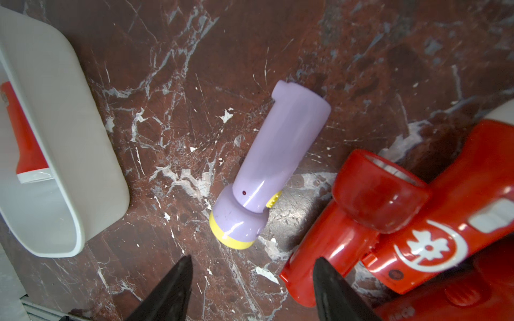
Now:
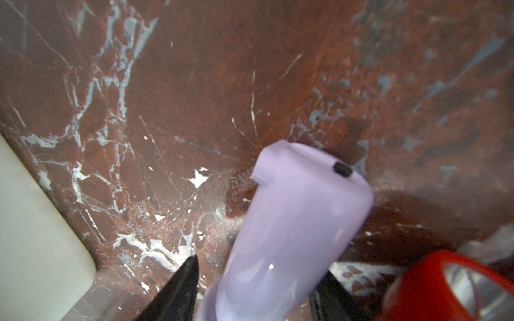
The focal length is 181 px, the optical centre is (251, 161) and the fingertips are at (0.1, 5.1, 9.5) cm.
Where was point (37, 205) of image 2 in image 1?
[103, 139]
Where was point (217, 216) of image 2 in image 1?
[235, 144]
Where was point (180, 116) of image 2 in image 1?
[222, 73]
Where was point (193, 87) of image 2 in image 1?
[232, 55]
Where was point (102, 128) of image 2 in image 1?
[168, 82]
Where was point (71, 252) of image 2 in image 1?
[117, 179]
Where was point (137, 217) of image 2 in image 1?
[176, 150]
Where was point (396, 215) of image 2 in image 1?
[343, 134]
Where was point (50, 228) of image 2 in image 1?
[107, 157]
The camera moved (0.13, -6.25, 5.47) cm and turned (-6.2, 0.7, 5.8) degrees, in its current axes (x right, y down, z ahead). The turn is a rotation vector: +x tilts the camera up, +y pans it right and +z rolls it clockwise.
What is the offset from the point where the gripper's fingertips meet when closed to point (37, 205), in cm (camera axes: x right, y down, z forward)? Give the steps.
In image 1: (103, 139)
Lens distortion: small, but non-square pixels can throw off triangulation
Depth by eye ≈ 15.1 cm
Right of the camera ≈ -17.9 cm
Down from the camera ≈ 3.4 cm
From the fingertips = (right, down, depth) - fingertips = (-17.9, 3.4, 15.1) - (0.1, 5.1, 9.5) = (-18.0, -1.7, 5.6) cm
If I closed now, would that point be between the fingertips? no
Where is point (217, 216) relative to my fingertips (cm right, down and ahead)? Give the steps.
In image 1: (235, 144)
Lens distortion: small
Corrected for the turn = (235, 144) rotated by (6.2, -0.7, -5.8) degrees = (230, 126)
Disparity in y = 126 - 216 = -90 px
Pixels from centre = 126 - 161 = -35 px
Depth = (focal length × move down - pixels from centre × move ahead) / disparity = (181 × (-6.25) - (-35) × 5.47) / (-90) = (-1131.25 - (-191.45)) / (-90) = -939.8 / (-90) = 10.4 cm
Right of the camera ≈ -1.9 cm
Down from the camera ≈ 2.9 cm
From the fingertips = (right, down, depth) - fingertips = (-1.9, 2.9, 10.4) - (0.1, 5.1, 9.5) = (-2.0, -2.2, 0.9) cm
If I closed now, would that point be between the fingertips? no
